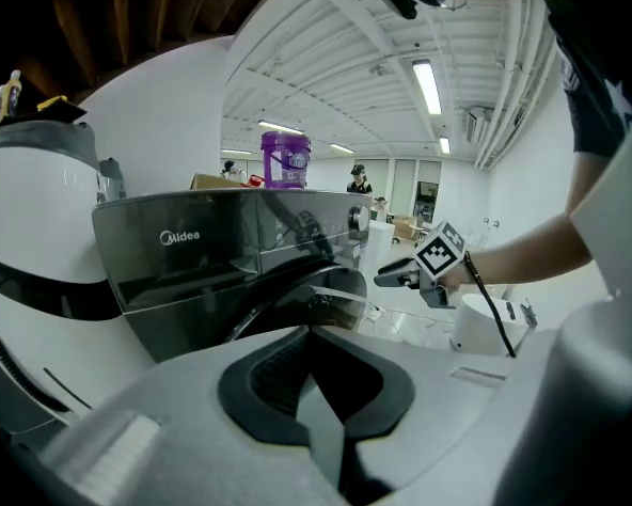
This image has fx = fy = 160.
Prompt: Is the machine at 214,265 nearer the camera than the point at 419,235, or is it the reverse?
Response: Out of the machine at 214,265 and the point at 419,235, closest to the camera is the machine at 214,265.

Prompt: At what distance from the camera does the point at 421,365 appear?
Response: The point at 421,365 sits 57 mm from the camera.

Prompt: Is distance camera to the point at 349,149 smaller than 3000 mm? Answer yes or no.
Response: no

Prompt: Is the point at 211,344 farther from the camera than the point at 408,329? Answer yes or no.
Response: no

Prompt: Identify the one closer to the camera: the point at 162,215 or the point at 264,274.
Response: The point at 162,215 and the point at 264,274 differ in depth, and the closer of them is the point at 162,215.

